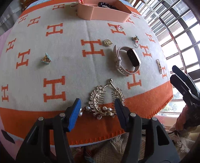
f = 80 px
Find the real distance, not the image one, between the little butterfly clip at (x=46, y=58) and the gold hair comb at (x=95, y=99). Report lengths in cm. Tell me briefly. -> roughly 11.9 centimetres
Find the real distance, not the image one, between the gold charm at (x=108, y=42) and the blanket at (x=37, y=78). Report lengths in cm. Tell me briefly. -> roughly 17.0 centimetres
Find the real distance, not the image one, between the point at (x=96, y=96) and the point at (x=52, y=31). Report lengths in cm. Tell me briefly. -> roughly 18.6 centimetres
